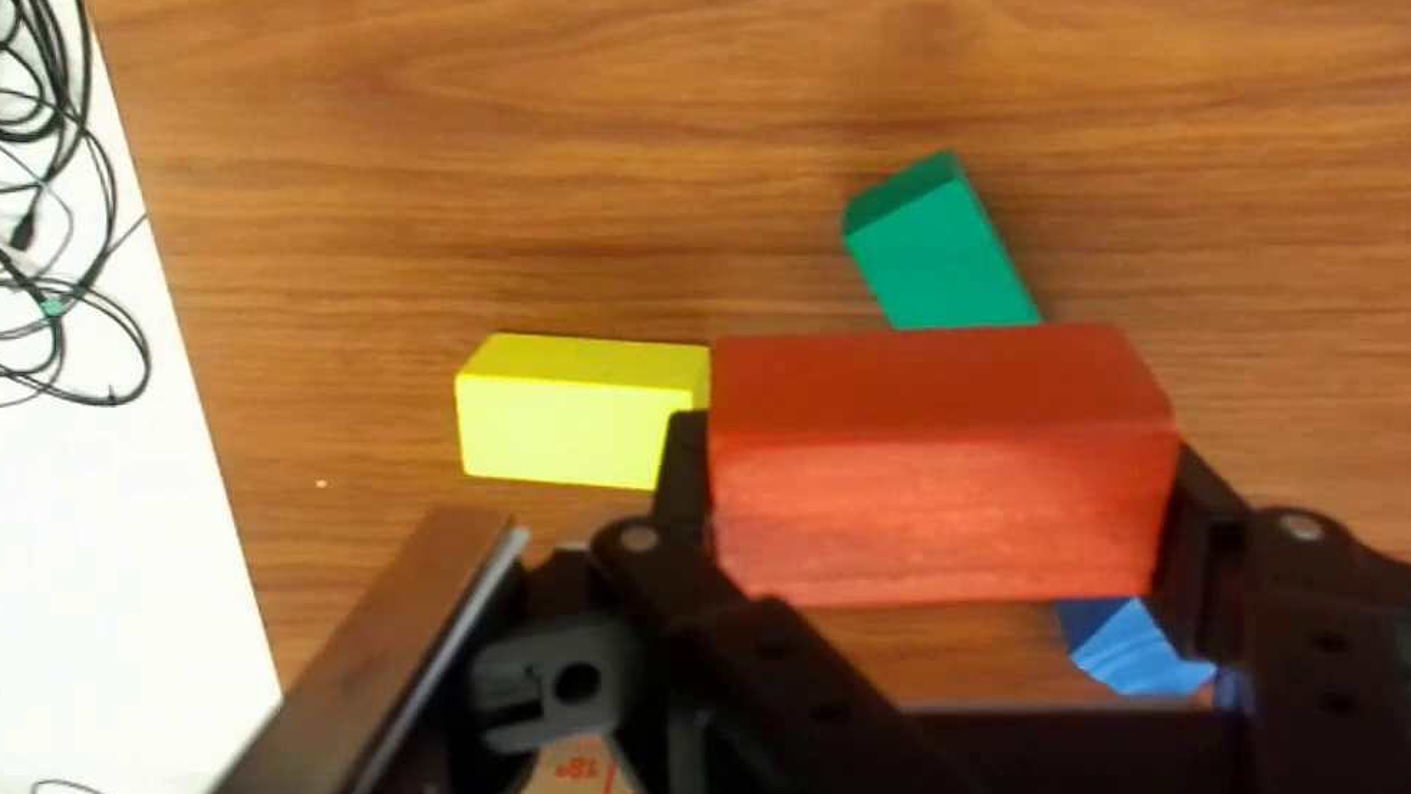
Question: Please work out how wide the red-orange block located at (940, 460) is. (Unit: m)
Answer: 0.039 m

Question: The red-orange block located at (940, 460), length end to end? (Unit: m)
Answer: 0.061 m

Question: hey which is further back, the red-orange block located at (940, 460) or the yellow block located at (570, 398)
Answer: the yellow block

